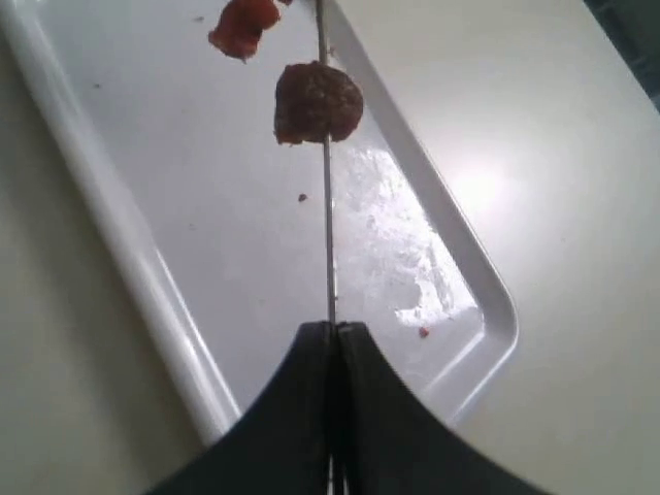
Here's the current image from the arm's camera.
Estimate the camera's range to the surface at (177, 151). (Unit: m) It's 0.210 m away.
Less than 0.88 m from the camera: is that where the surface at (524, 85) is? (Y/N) Y.
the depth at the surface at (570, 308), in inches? Its depth is about 13.7 in.
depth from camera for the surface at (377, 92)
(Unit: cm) Somewhere near 30.4 cm.
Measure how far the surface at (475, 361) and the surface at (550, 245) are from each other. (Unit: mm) Around 145 mm.
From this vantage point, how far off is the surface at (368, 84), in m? I'd say 0.305 m.
